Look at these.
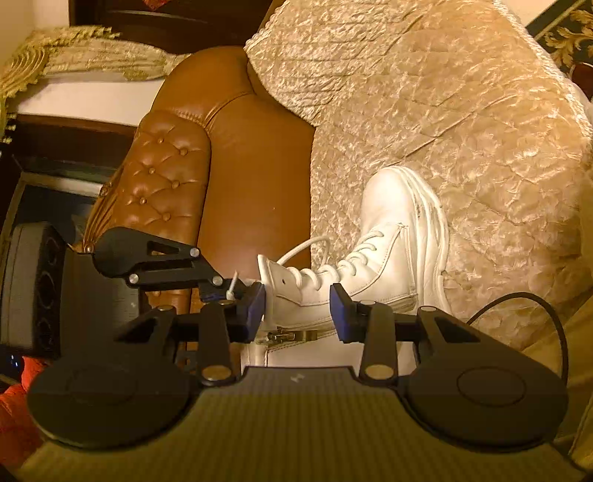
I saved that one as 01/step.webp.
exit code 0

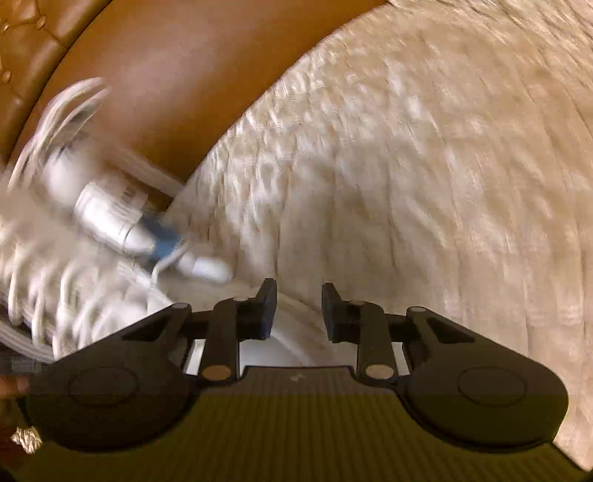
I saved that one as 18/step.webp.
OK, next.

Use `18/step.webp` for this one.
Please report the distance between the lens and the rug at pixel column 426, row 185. 17.4 centimetres
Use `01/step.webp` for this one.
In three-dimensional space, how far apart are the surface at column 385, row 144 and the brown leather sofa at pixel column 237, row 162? 40.8 centimetres
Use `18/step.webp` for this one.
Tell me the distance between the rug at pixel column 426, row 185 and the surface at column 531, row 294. 10.1 centimetres
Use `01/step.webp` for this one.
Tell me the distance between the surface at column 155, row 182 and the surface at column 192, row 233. 19.7 centimetres
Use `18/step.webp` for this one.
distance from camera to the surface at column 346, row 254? 19.0 centimetres
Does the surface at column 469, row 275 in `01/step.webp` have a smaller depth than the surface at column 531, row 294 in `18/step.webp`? nope
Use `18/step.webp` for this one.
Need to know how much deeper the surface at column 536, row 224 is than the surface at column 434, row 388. 7.7 centimetres
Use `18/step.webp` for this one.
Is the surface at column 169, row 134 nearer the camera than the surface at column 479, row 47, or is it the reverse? the surface at column 479, row 47
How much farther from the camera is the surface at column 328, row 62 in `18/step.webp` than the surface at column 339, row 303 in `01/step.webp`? 15.7 centimetres
